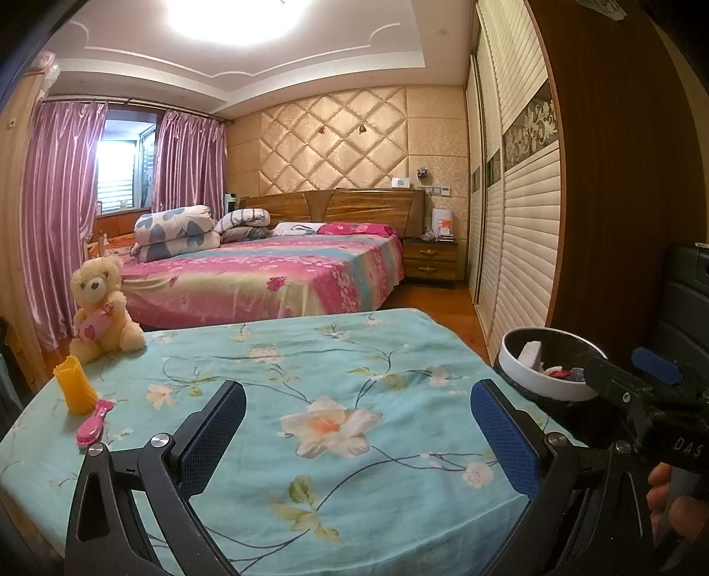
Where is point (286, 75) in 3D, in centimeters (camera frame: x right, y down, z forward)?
(-77.7, -242.8, 215.0)

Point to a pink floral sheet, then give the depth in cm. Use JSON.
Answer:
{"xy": [265, 275], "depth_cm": 93.5}

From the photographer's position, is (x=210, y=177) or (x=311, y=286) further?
(x=210, y=177)

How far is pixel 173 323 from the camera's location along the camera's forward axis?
1.130 metres

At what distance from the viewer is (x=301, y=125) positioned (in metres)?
2.691

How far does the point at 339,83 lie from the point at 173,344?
2997 millimetres

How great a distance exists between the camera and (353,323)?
1.801 feet

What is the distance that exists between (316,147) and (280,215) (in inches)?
34.77

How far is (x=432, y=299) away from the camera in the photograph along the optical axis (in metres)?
1.994

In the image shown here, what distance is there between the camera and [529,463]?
63 mm

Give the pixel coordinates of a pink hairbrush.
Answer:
(95, 428)

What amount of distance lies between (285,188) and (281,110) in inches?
41.57

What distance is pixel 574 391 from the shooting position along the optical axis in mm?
261

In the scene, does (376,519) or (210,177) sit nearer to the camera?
(376,519)

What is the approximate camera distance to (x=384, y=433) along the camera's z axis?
0.883 ft

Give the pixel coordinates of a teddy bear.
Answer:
(103, 310)

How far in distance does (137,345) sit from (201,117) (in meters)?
3.572

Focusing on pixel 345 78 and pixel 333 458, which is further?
pixel 345 78

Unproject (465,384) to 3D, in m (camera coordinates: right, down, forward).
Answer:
(0.145, 0.114, 0.347)

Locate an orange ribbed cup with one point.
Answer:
(75, 383)

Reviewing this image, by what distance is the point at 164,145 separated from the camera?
2241mm
